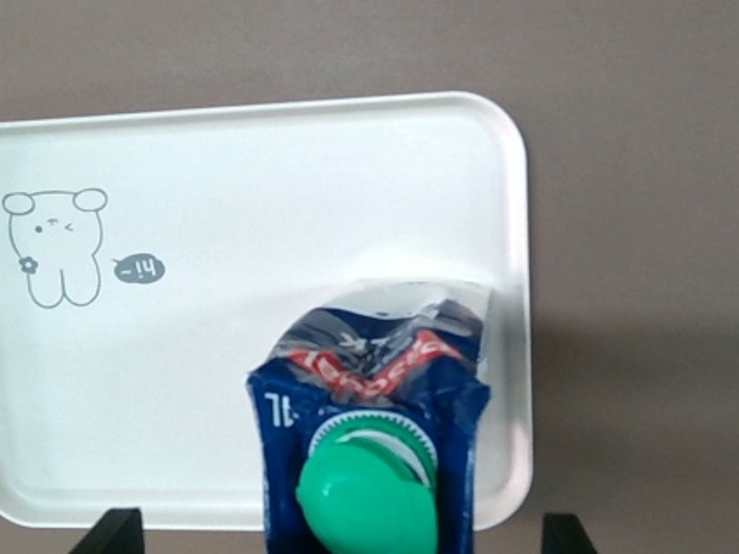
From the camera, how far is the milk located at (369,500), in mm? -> Roughly 168 mm.
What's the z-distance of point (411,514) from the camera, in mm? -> Roughly 167 mm.
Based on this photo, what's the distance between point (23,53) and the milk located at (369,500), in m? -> Roughly 0.317 m.
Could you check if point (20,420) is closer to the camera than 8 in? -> No.
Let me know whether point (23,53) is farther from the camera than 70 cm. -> No.
